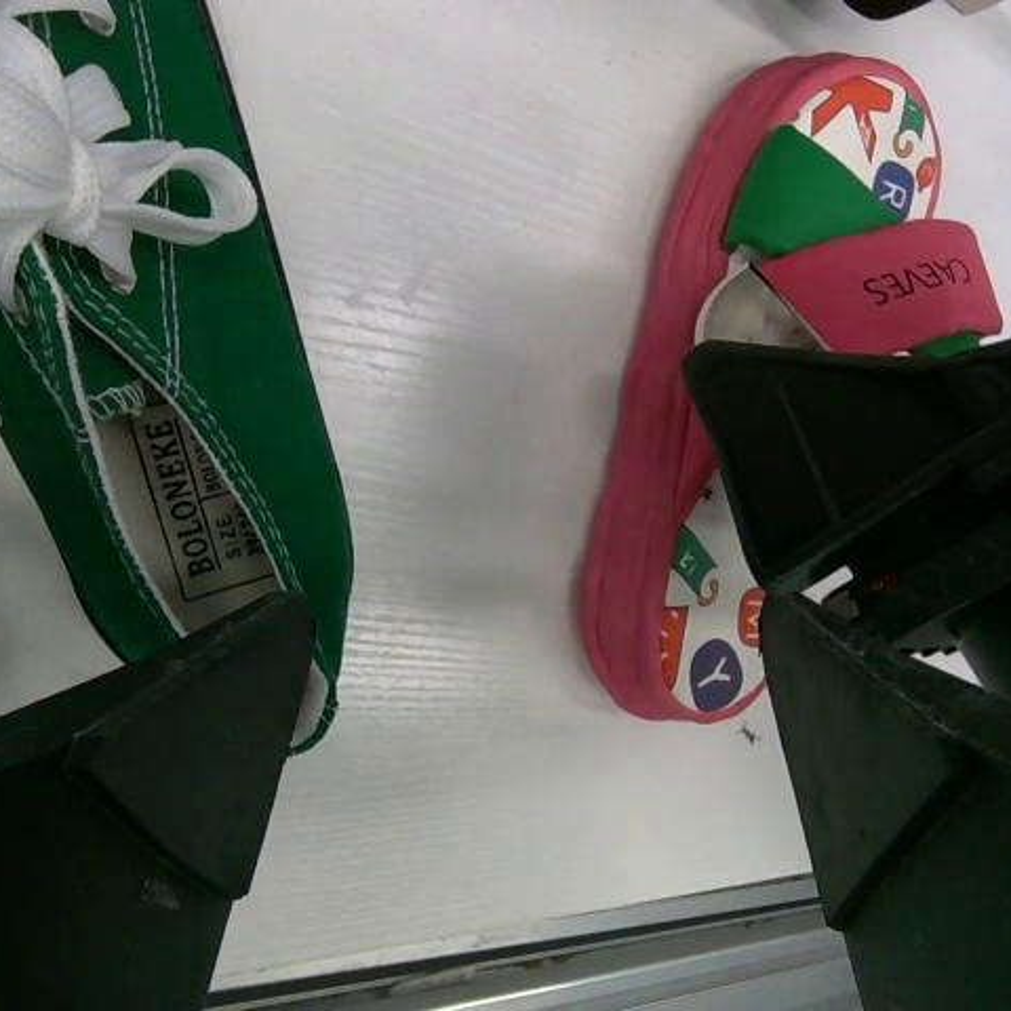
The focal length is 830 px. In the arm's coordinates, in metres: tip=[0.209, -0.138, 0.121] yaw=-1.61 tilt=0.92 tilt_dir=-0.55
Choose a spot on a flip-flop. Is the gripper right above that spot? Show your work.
Flip-flop: at (809, 180)
Going straight down, the gripper lands at: (368, 544)
Error right in the picture: about 0.141 m
Error up in the picture: about 0.111 m
Picture right, in the arm's axes = (cos(yaw), sin(yaw)) = (cos(-1.61), sin(-1.61)) = (-0.039, -0.999)
Picture up, in the arm's axes = (-sin(yaw), cos(yaw)) = (0.999, -0.039)
Move = error right * picture right + error up * picture up = 0.141 * (-0.039, -0.999) + 0.111 * (0.999, -0.039) = (0.105, -0.145) m
Target = tip + move = (0.209, -0.138) + (0.105, -0.145) = (0.314, -0.283) m
Length of the move = sqrt(0.105^2 + (-0.145)^2) = 0.179 m
Lined up (within 0.02 m)? 0.179 >= 0.02, so no
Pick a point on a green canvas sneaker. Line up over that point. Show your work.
Green canvas sneaker: at (93, 272)
Going straight down, the gripper lands at: (368, 544)
Error right in the picture: about -0.064 m
Error up in the picture: about 0.062 m
Picture right, in the arm's axes = (cos(yaw), sin(yaw)) = (cos(-1.61), sin(-1.61)) = (-0.039, -0.999)
Picture up, in the arm's axes = (-sin(yaw), cos(yaw)) = (0.999, -0.039)
Move = error right * picture right + error up * picture up = -0.064 * (-0.039, -0.999) + 0.062 * (0.999, -0.039) = (0.064, 0.062) m
Target = tip + move = (0.209, -0.138) + (0.064, 0.062) = (0.273, -0.076) m
Length of the move = sqrt(0.064^2 + 0.062^2) = 0.089 m
Already lined up (within 0.02 m)? 0.089 >= 0.02, so no
